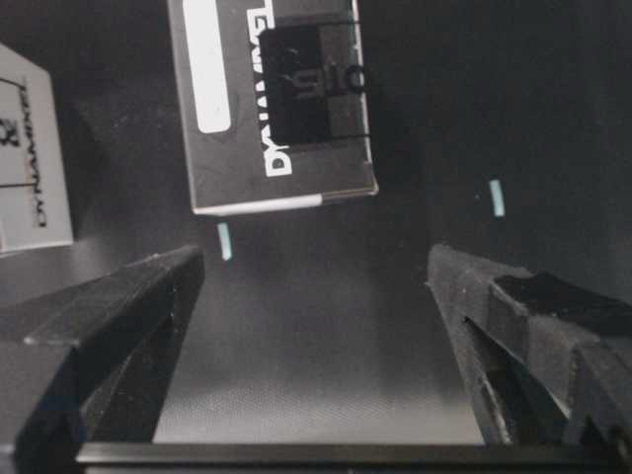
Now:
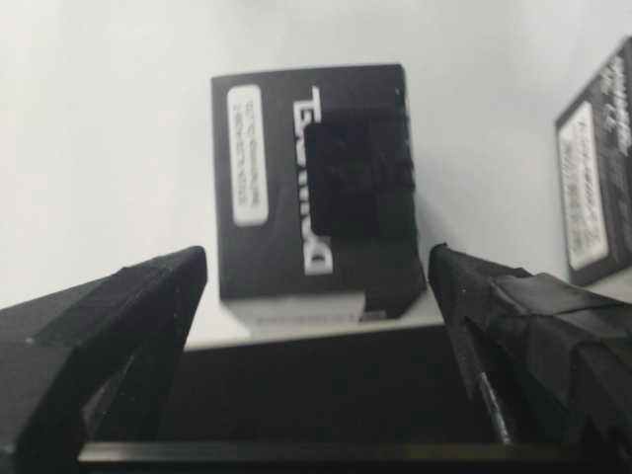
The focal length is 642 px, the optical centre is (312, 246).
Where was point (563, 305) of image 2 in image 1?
on the gripper
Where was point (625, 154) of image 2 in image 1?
out of view
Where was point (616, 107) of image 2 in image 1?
out of view
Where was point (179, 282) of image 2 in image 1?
on the gripper
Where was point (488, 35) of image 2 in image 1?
out of view
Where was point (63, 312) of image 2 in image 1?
on the gripper
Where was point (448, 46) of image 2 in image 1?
out of view
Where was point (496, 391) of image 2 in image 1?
on the gripper
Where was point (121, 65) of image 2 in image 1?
out of view
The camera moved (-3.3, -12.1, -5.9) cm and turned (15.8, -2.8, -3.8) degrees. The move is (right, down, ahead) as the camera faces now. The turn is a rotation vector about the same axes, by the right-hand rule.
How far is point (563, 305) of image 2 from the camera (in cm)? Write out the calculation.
In image 1: it moves with the camera, so can't triangulate
Estimated depth ≈ 10.5 cm
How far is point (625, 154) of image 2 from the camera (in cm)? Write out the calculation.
In image 1: out of view, so can't triangulate
Estimated depth ≈ 15.6 cm
